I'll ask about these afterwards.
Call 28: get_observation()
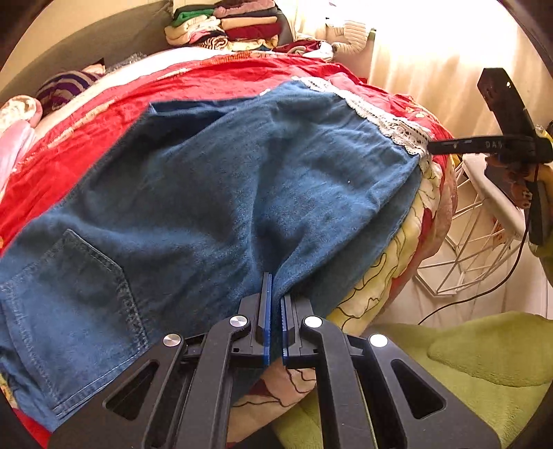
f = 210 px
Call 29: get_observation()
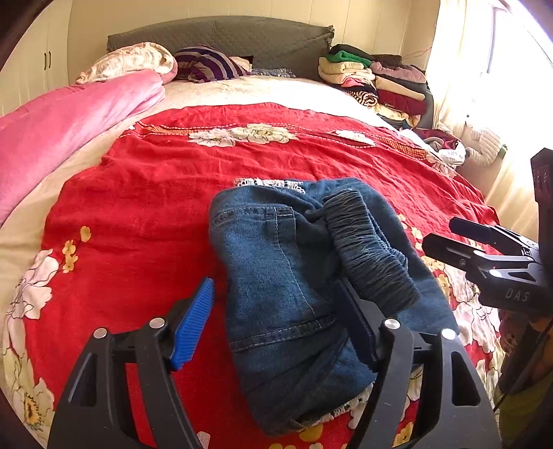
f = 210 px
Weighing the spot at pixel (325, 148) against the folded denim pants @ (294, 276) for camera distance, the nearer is the folded denim pants @ (294, 276).
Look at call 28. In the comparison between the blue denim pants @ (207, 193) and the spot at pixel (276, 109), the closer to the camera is the blue denim pants @ (207, 193).
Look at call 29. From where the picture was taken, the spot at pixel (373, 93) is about 1260 millimetres away.
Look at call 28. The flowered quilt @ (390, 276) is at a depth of 146 millimetres.
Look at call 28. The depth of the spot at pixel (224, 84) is 308 millimetres.
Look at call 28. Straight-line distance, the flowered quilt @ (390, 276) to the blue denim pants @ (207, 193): 148 millimetres.
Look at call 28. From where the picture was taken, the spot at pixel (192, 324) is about 101 millimetres away.
